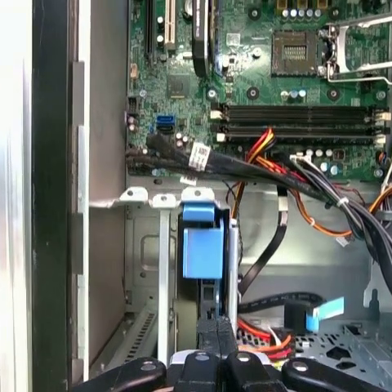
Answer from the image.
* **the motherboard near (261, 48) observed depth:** 30.6 cm
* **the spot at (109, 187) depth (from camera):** 27.3 cm
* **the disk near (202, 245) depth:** 17.2 cm
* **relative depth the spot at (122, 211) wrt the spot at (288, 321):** 16.6 cm
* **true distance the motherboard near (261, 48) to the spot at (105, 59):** 14.7 cm
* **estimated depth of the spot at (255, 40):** 30.6 cm
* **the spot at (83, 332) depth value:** 16.5 cm
